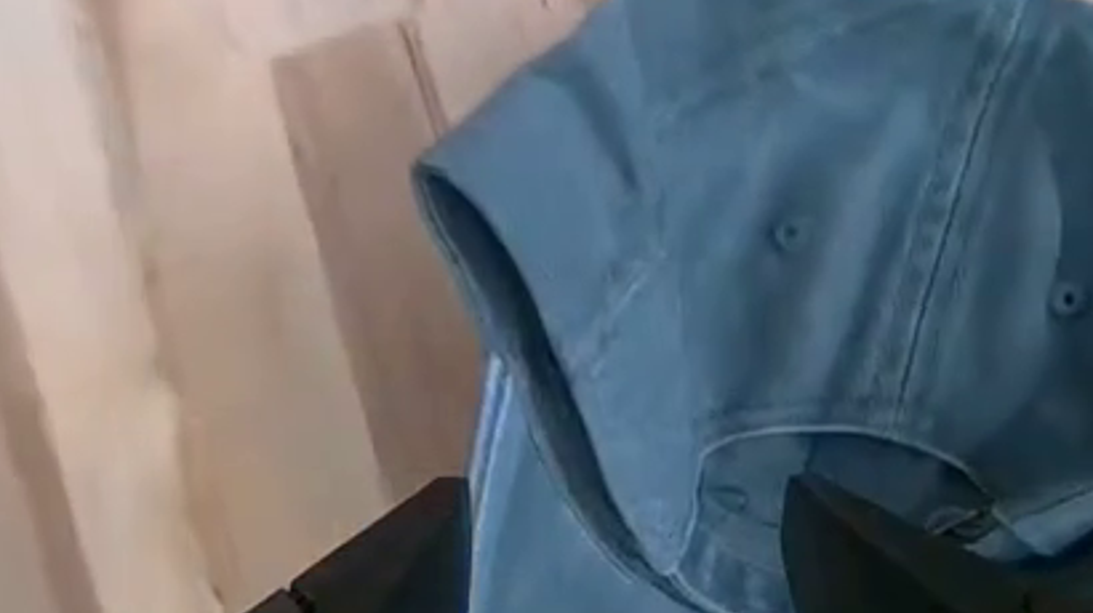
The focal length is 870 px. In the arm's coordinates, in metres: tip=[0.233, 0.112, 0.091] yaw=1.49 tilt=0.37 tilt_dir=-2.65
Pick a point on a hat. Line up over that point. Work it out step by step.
Hat: at (897, 230)
Where the gripper would land: (683, 429)
Gap right in the image ≈ 0.046 m
Gap up in the image ≈ 0.044 m
Image right, in the arm's axes = (cos(yaw), sin(yaw)) = (cos(1.49), sin(1.49)) = (0.081, 0.997)
Image up, in the arm's axes = (-sin(yaw), cos(yaw)) = (-0.997, 0.081)
Move = gap right × image right + gap up × image up = 0.046 × (0.081, 0.997) + 0.044 × (-0.997, 0.081) = (-0.040, 0.049) m
New position = tip + move = (0.233, 0.112) + (-0.040, 0.049) = (0.193, 0.161) m
Length of the move = √((-0.040)² + 0.049²) = 0.063 m
Lined up before moving (within 0.02 m)? 0.063 ≥ 0.02, so no
